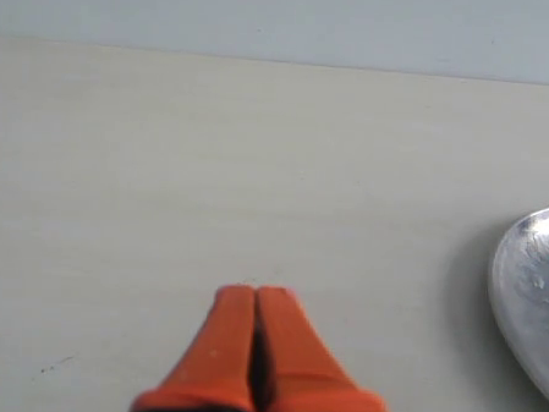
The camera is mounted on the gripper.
**the camera and the surface at x=229, y=218 less than 190 mm apart?**
no

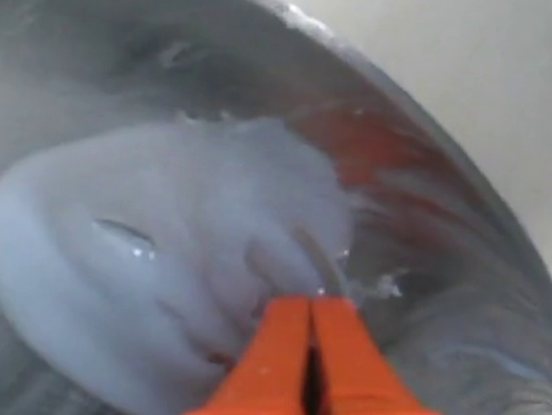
**the camera and the surface at x=175, y=242 less than 90 mm apart?**
no

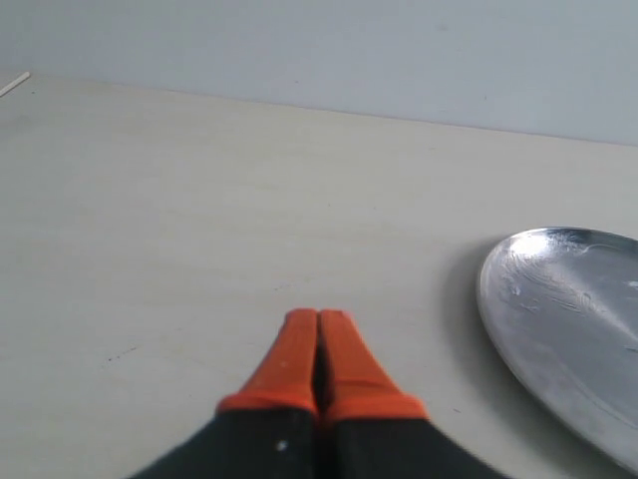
**the camera and the surface at x=391, y=449 less than 100 mm apart?**
yes

